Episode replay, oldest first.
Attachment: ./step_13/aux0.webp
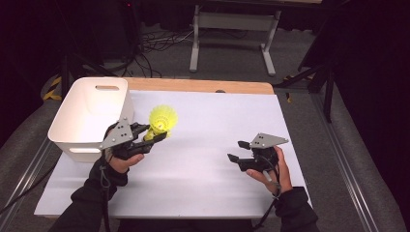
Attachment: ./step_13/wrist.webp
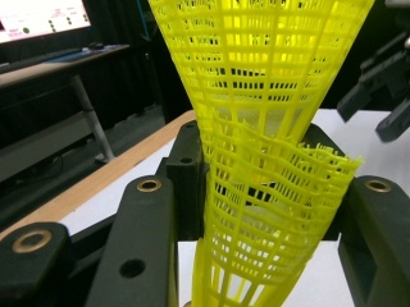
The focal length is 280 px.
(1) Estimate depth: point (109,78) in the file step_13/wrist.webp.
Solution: 84.0 inches
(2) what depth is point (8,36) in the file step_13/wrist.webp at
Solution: 55.7 inches
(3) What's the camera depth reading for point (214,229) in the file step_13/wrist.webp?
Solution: 3.3 inches
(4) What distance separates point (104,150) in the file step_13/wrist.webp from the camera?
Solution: 73.0 inches
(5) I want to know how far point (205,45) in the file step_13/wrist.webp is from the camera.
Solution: 2.7 inches
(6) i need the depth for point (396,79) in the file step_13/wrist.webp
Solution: 11.3 inches
